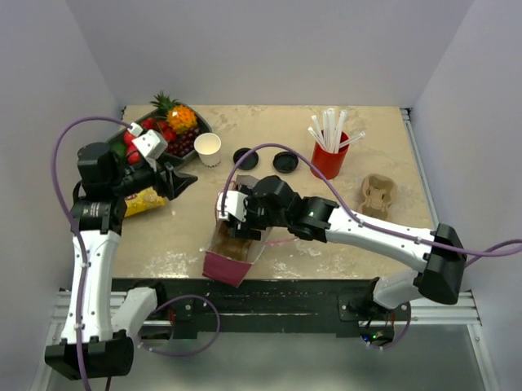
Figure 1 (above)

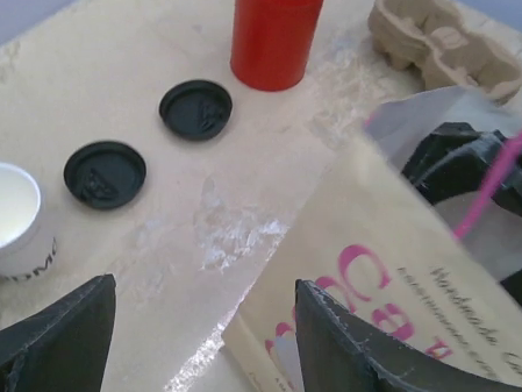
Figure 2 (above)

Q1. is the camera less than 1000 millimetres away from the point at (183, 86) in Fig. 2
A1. Yes.

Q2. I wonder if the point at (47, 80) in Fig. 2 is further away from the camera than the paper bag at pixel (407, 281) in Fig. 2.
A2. Yes.

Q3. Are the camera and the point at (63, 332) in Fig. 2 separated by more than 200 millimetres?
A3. No.

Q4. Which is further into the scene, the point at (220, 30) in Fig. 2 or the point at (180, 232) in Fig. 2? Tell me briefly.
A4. Probably the point at (220, 30) in Fig. 2.

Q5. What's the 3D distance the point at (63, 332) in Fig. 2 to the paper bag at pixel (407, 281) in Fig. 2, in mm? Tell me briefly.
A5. About 143 millimetres apart.

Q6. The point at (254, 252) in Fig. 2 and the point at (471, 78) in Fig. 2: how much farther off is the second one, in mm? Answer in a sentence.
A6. Depth difference is 133 millimetres.

